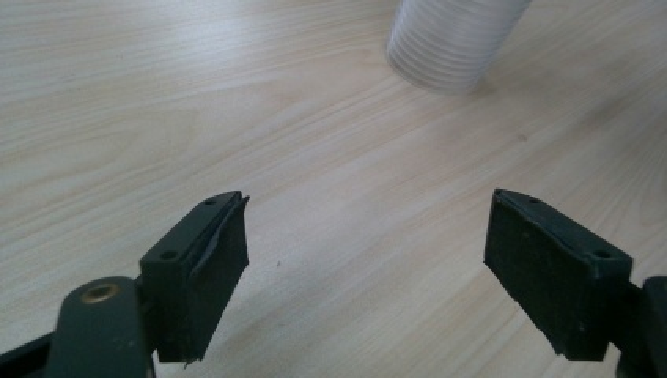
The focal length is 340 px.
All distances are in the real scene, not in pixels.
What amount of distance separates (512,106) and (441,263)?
0.453 feet

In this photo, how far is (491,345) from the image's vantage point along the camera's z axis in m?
0.145

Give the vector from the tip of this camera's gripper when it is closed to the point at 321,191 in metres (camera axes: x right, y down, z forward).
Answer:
(-0.016, -0.006, 0.055)

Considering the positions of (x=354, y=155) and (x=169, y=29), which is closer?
(x=354, y=155)

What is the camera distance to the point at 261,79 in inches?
7.85

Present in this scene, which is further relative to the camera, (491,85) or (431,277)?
(491,85)

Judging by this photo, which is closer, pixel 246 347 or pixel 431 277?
pixel 246 347

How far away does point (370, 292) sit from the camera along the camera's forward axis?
0.482 ft

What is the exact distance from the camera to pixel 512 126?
22.3 cm

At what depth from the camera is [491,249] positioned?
9.7 cm

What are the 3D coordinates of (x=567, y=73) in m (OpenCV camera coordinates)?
(0.187, -0.093, 0.271)

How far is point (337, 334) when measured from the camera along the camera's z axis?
136mm

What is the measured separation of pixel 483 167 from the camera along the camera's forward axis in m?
0.198

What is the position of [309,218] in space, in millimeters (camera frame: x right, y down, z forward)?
(-12, 13, 160)

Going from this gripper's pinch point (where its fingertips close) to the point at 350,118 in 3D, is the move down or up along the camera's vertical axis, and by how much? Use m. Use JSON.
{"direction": "up", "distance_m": 0.048}

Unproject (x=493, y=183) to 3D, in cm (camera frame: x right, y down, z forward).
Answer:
(9.0, -0.3, 19.3)

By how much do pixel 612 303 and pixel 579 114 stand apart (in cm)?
23.4

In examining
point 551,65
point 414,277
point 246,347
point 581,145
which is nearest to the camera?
point 246,347

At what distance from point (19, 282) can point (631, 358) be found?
7.13 inches

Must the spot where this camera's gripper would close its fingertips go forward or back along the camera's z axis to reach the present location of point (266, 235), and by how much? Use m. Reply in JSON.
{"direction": "forward", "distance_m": 0.038}

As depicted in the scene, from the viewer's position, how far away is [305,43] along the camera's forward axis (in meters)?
0.225

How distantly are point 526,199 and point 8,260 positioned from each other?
0.179 metres

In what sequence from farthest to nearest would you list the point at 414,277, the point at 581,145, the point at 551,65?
1. the point at 551,65
2. the point at 581,145
3. the point at 414,277

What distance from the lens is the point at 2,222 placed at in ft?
0.440

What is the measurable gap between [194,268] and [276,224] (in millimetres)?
88

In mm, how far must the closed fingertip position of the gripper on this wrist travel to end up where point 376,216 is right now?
55

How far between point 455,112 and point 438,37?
0.157ft
